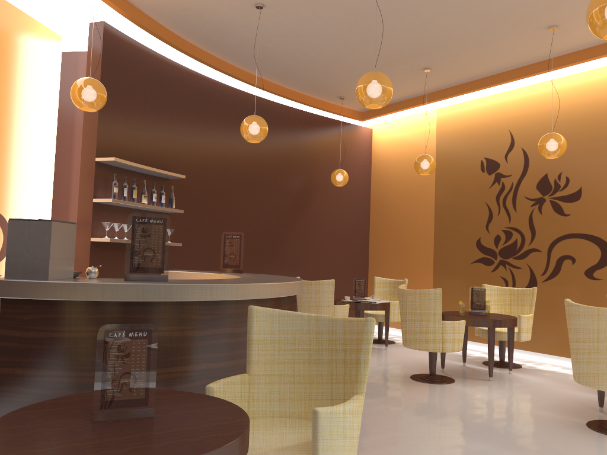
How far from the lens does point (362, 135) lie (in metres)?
9.90

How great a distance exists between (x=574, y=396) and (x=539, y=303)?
7.13ft

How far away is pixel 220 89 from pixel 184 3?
1.98 m

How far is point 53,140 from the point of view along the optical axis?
615 centimetres

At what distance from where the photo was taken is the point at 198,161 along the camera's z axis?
7.30 meters

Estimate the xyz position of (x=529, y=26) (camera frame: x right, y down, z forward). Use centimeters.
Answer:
(257, -229, 598)

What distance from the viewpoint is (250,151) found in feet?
26.7

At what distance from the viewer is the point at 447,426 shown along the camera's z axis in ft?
13.5

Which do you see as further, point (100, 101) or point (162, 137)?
point (162, 137)

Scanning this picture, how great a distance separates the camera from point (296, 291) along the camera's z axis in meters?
3.91

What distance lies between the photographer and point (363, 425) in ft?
13.3

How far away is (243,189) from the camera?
802 cm

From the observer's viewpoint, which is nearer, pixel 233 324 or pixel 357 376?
pixel 357 376

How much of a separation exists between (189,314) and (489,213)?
19.7 ft

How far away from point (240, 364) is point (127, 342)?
1552 mm

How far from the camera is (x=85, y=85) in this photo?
446 centimetres

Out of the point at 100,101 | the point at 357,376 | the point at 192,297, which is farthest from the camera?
the point at 100,101

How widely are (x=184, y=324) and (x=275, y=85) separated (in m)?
5.89

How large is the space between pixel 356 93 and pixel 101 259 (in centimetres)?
341

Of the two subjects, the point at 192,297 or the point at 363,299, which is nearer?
the point at 192,297

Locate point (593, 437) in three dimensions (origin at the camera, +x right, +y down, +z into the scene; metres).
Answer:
(2.19, 1.59, 3.98)

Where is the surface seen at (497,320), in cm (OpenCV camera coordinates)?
(215, 103, 582)

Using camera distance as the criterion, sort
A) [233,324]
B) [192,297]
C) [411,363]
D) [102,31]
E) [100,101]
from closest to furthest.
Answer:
[192,297]
[233,324]
[100,101]
[102,31]
[411,363]
